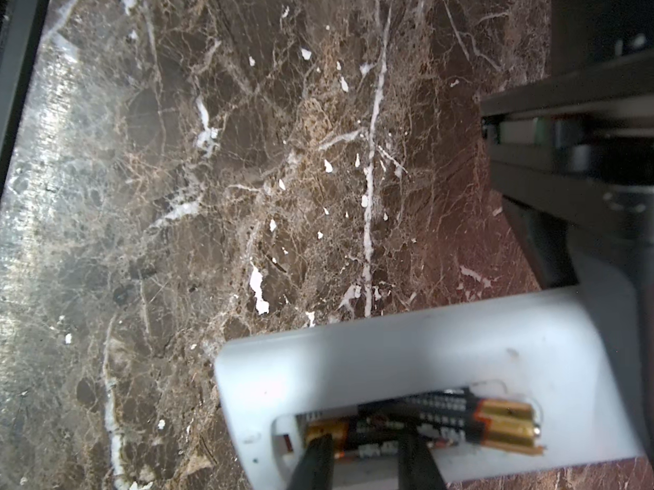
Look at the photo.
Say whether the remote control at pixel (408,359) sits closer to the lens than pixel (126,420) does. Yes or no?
yes
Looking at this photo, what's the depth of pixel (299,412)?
That's 9.0 centimeters.
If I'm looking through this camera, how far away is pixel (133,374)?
Roughly 22.6 centimeters from the viewpoint.
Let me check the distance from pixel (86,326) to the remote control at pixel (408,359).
They're about 20.5 centimeters apart.
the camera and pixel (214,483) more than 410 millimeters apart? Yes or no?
no
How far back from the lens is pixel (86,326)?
It's 21.7 centimeters away.
